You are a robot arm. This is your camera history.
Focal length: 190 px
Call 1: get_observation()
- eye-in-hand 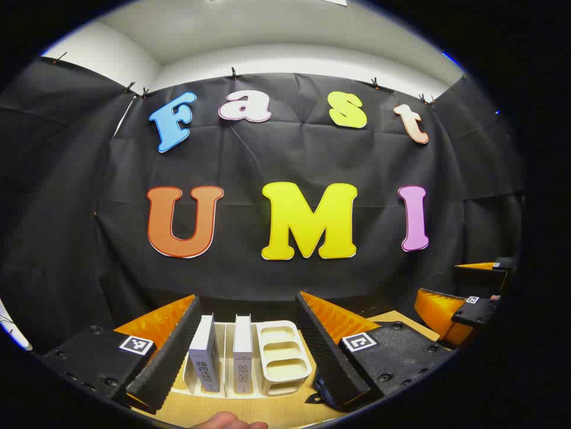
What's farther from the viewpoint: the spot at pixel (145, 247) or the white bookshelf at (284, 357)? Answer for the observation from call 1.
the spot at pixel (145, 247)

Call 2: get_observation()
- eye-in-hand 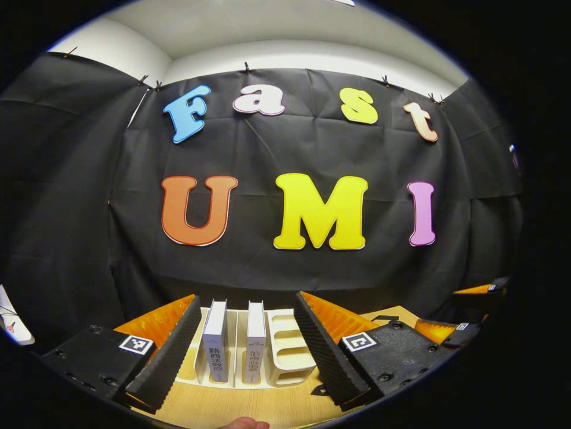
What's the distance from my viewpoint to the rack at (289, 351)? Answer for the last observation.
27.8 centimetres

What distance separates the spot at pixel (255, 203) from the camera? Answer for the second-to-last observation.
57.8 centimetres

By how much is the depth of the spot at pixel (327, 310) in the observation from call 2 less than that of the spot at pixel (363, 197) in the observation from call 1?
50.2 centimetres

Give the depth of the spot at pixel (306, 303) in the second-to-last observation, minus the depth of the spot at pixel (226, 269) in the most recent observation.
-43.5 centimetres

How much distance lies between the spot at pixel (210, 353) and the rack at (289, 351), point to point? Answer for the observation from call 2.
15.4 centimetres

